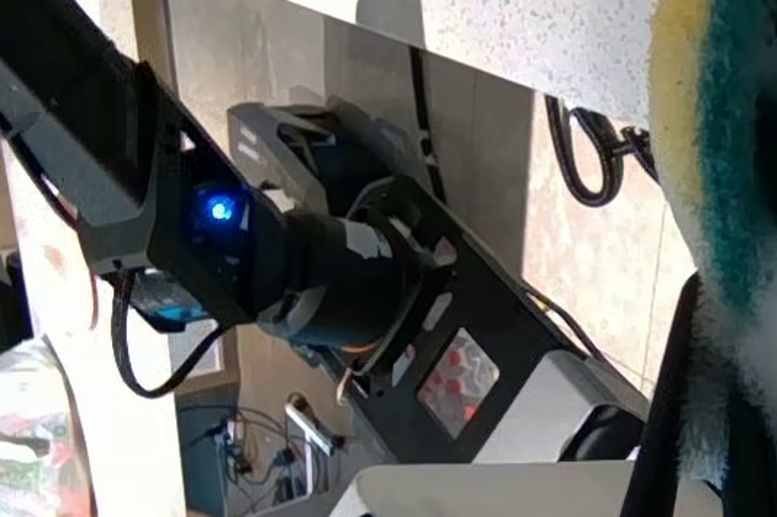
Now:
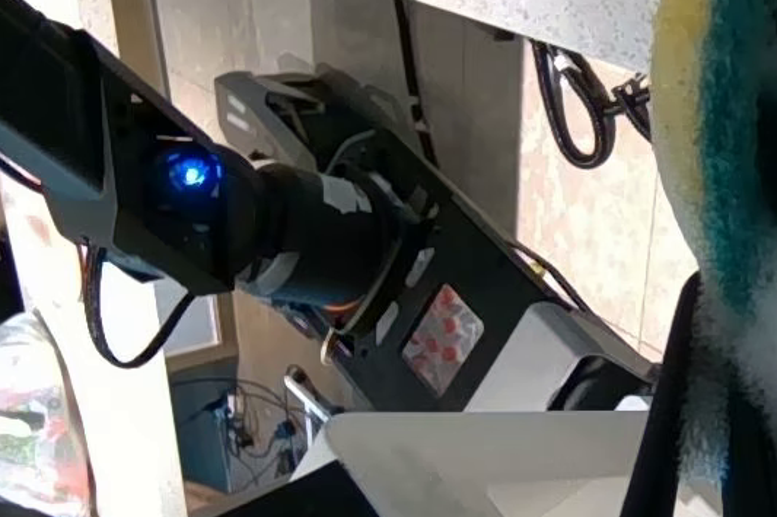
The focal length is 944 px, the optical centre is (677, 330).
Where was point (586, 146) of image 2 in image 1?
[594, 184]
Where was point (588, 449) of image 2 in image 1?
[601, 499]
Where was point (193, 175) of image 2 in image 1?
[220, 210]
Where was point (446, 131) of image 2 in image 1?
[455, 166]
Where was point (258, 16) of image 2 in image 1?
[272, 48]
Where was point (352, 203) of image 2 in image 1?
[373, 248]
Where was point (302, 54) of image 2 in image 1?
[314, 87]
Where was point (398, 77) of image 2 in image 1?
[409, 112]
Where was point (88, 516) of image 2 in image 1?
out of view
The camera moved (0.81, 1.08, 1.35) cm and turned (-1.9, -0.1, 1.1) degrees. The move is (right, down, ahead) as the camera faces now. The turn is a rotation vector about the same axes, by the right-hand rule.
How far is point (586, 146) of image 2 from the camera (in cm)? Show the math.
Same point in image 1: (594, 184)
Lens distortion: small
With the camera's turn undone = (594, 184) rotated by (1.9, 0.1, -1.1) degrees = (592, 153)
Disparity in y = 153 − 146 = 7 px, too small to triangulate
Depth ≈ 173.9 cm
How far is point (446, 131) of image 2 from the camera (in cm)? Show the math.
Same point in image 1: (455, 166)
Lens distortion: small
With the camera's turn undone = (455, 166) rotated by (1.9, 0.1, -1.1) degrees = (452, 138)
Disparity in y = 138 − 131 = 7 px, too small to triangulate
Depth ≈ 204.4 cm
